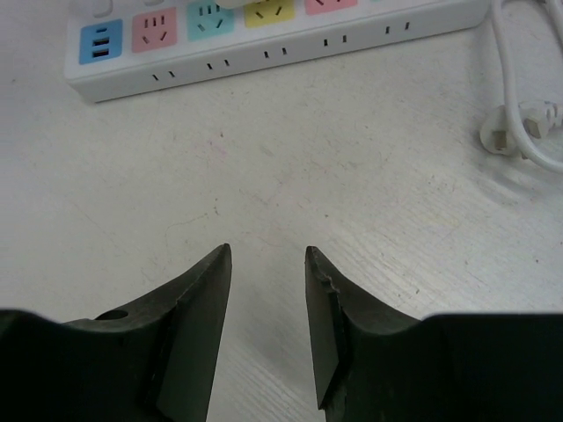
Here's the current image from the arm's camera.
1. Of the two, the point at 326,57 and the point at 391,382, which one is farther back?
point at 326,57
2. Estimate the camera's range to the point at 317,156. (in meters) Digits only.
0.23
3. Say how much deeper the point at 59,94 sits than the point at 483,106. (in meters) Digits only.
0.06
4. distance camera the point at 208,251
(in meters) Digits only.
0.23
